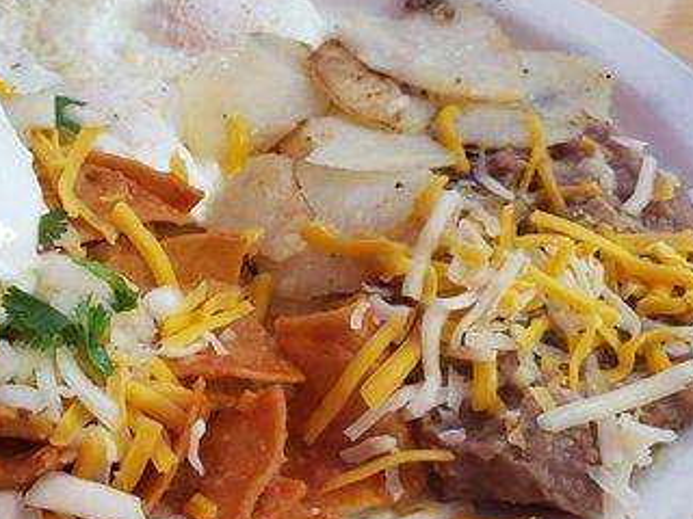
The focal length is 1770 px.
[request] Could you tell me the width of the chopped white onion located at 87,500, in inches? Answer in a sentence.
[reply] A grasp on the chopped white onion located at 87,500 requires a jaw opening of about 0.3 inches.
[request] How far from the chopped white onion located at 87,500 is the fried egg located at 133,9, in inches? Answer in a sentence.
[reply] The distance of the fried egg located at 133,9 from the chopped white onion located at 87,500 is about 8.7 inches.
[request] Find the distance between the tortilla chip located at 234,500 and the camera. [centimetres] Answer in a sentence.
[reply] The range from the camera to the tortilla chip located at 234,500 is 39.6 centimetres.
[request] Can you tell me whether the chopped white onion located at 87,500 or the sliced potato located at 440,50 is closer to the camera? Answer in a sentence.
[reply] Between the chopped white onion located at 87,500 and the sliced potato located at 440,50, the one that comes first in depth is the chopped white onion.
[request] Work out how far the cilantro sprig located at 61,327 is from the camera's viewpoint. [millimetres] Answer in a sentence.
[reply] Measured from the camera, the cilantro sprig located at 61,327 is 405 millimetres away.
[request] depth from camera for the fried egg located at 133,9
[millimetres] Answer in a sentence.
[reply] From the lens, the fried egg located at 133,9 is about 568 millimetres away.
